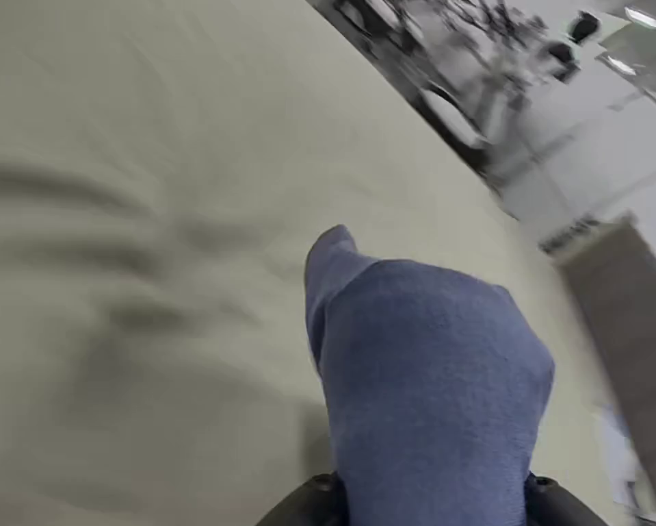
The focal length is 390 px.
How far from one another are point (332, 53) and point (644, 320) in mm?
1118

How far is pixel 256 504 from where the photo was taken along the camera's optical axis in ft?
0.597

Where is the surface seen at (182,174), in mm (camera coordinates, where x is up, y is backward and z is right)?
(65, -281, -111)

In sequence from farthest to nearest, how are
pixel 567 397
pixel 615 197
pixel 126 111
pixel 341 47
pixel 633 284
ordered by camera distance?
1. pixel 615 197
2. pixel 633 284
3. pixel 341 47
4. pixel 567 397
5. pixel 126 111

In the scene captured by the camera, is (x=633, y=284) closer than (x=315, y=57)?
No

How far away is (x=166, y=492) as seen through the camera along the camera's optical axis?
0.159 meters

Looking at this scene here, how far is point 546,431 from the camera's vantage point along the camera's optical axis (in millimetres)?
461

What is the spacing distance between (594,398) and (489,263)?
1.448 ft

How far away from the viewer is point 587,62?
3302 millimetres

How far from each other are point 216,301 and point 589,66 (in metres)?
4.674

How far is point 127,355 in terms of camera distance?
0.616 ft

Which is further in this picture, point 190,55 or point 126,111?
point 190,55

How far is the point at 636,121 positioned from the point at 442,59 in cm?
237.0

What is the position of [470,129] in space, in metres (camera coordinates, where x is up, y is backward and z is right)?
(0.962, -2.501, 0.949)

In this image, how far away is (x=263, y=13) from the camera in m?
0.589

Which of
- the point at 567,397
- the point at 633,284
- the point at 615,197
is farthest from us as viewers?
the point at 615,197

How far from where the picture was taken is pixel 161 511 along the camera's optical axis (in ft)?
0.496

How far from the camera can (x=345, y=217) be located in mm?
416

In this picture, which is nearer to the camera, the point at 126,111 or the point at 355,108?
the point at 126,111

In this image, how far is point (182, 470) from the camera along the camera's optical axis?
0.563ft

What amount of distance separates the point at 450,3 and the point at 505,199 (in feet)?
9.098

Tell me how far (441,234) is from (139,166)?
0.458m

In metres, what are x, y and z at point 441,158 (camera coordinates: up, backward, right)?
(0.254, -0.882, 0.261)
